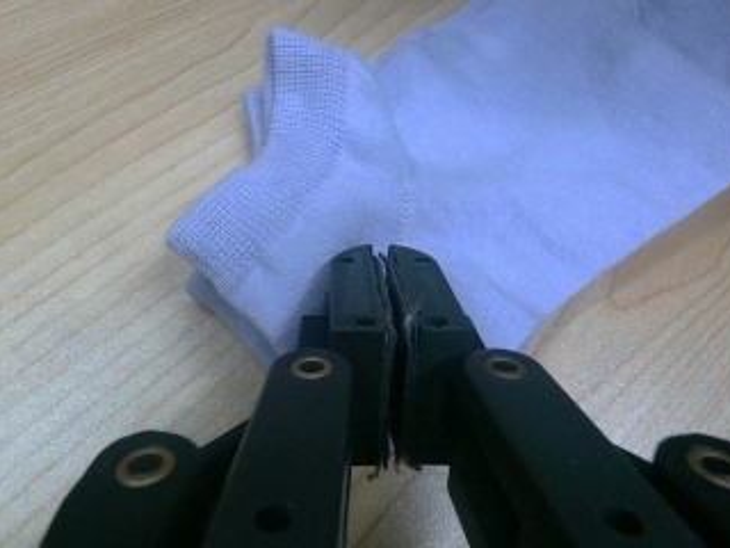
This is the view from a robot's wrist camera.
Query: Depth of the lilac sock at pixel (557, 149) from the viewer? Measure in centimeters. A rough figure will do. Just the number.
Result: 14
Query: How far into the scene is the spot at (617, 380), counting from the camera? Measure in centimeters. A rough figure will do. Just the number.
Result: 12
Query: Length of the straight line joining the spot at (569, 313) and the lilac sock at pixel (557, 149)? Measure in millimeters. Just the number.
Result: 47
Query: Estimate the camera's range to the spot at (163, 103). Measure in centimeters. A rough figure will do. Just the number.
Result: 13
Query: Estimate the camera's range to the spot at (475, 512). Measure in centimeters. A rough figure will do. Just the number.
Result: 7
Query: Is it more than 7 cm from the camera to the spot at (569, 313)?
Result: yes
